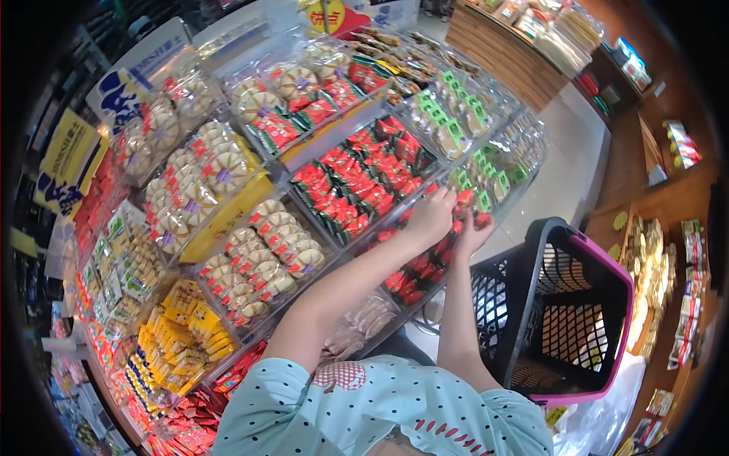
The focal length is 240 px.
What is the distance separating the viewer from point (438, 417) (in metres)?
0.187

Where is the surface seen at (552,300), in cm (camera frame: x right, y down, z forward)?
(75.2, 26.1, 72.2)

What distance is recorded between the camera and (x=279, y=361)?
231mm

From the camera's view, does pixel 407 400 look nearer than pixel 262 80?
Yes

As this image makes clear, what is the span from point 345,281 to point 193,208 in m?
0.322

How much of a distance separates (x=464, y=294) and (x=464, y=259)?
0.236 ft

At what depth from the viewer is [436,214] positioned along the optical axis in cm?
36.3

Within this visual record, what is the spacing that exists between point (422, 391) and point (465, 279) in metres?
0.256

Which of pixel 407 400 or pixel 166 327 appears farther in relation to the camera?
pixel 166 327

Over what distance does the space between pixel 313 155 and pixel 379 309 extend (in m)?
0.378

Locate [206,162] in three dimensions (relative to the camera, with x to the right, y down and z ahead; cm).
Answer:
(-31.0, -14.2, 34.8)

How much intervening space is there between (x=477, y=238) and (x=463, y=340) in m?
0.211

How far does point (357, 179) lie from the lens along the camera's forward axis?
1.562 feet

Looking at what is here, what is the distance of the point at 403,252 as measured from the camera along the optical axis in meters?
0.372

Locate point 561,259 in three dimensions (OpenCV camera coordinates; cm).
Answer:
(49.9, 5.9, 45.9)

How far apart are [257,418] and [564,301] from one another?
1.036m

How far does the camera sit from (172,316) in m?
0.355

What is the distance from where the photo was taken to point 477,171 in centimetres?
65.0

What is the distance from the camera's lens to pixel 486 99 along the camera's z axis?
513 mm

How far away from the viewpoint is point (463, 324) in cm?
38.2
